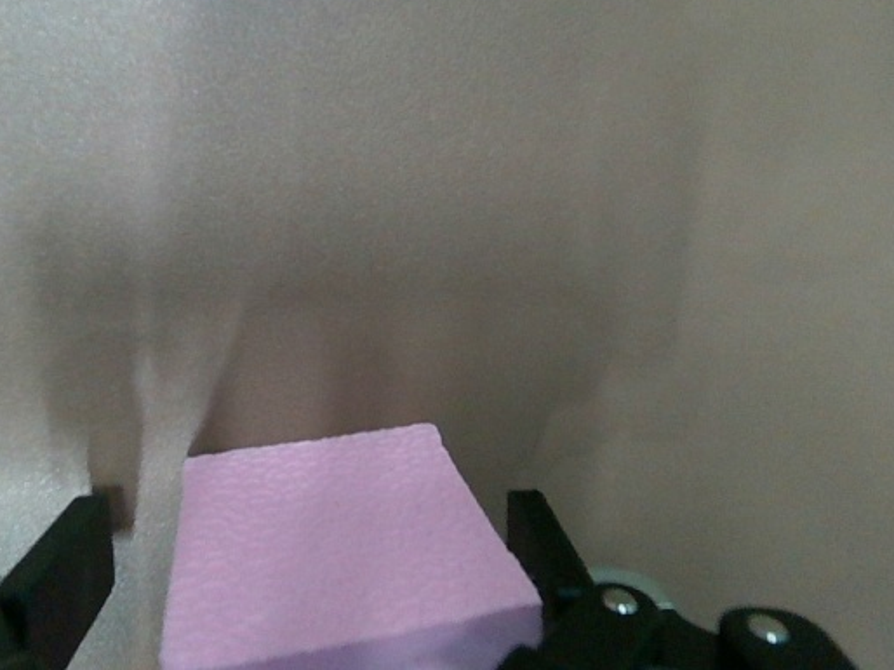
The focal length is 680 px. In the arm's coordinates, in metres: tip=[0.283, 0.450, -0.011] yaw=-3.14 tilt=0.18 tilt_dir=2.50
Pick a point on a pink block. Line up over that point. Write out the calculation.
Pink block: pixel (334, 552)
Spot straight below the gripper: (311, 500)
Error right in the picture ≈ 0.000 m
Error up in the picture ≈ 0.021 m (as if seen from straight overhead; perspective puts the point's pixel below the landing spot)
Picture right, in the arm's axes = (cos(yaw), sin(yaw)) = (cos(-3.14), sin(-3.14)) = (-1.000, -0.002)
Picture up, in the arm's axes = (-sin(yaw), cos(yaw)) = (0.002, -1.000)
Move = error right × picture right + error up × picture up = 0.000 × (-1.000, -0.002) + 0.021 × (0.002, -1.000) = (0.000, -0.021) m
Goal = tip + move = (0.283, 0.450) + (0.000, -0.021) = (0.283, 0.429) m
Distance to move = √(0.000² + (-0.021)²) = 0.021 m
Lined up before moving (within 0.02 m)? 0.021 ≥ 0.02, so no
